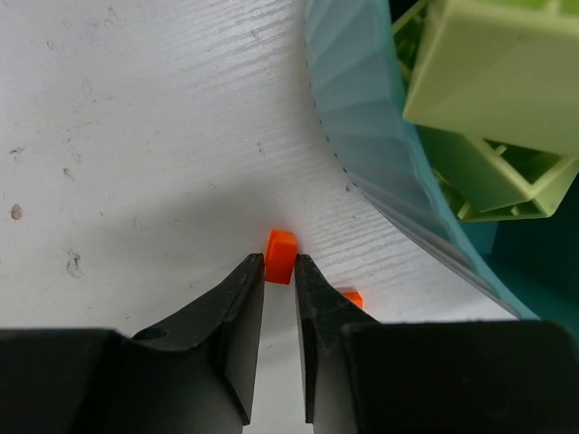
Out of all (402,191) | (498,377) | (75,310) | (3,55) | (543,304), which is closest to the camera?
(498,377)

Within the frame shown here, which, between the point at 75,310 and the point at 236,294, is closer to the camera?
the point at 236,294

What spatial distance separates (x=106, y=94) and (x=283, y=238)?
0.265 feet

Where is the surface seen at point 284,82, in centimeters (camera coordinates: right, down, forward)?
(-0.2, -4.8, 13.7)

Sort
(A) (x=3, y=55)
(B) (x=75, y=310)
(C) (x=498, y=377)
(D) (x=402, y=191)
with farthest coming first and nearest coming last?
(B) (x=75, y=310) > (A) (x=3, y=55) > (D) (x=402, y=191) > (C) (x=498, y=377)

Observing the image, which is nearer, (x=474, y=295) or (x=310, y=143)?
(x=310, y=143)

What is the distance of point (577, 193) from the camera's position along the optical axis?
94mm

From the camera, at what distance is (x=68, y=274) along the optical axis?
0.145m

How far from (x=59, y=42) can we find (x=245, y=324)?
4.43 inches

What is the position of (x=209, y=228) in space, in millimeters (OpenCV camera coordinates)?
(-31, 4, 146)

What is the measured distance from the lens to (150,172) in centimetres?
14.0

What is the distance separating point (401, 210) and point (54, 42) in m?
0.128

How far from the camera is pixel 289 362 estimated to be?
16.2 centimetres

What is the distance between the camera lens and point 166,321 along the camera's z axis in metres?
0.083

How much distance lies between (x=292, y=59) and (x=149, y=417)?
4.82 inches

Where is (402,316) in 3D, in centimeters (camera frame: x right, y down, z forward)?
(4.9, 4.3, 16.3)

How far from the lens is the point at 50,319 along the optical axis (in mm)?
149

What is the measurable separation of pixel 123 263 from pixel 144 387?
114mm

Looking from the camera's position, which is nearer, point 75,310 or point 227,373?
point 227,373

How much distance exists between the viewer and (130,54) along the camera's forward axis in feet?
0.427

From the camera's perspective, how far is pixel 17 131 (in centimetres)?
13.2

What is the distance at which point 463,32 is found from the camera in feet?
0.114
